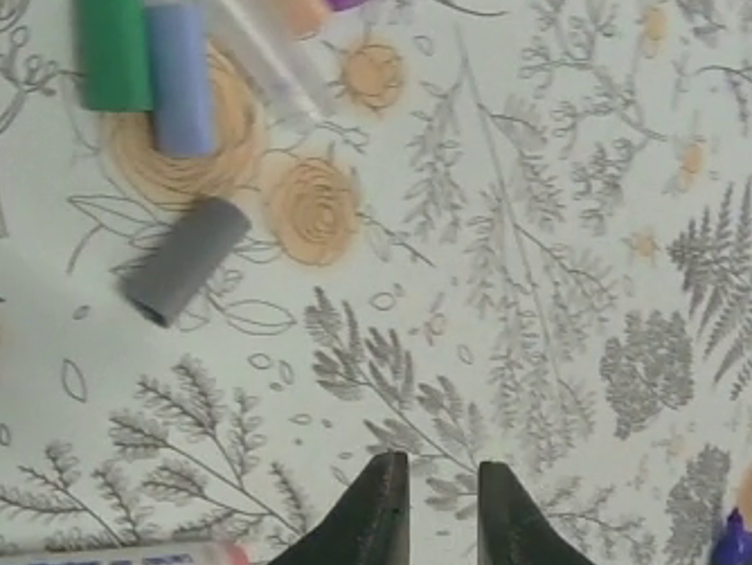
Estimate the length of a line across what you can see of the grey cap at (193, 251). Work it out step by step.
True span ≈ 3.1 cm
Edges: (140, 310), (236, 205)
Apparent span = √((236 − 140)² + (310 − 205)²) = 142 px
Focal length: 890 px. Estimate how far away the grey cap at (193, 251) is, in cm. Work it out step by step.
Depth = focal length × true span ÷ apparent span = 890 × 3.1 ÷ 142 = 19.4 cm
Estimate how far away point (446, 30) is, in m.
0.244
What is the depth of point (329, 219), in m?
0.228
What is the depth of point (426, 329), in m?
0.261
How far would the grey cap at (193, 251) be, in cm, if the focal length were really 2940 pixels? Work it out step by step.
Depth = focal length × true span ÷ apparent span = 2940 × 3.1 ÷ 142 = 64.2 cm
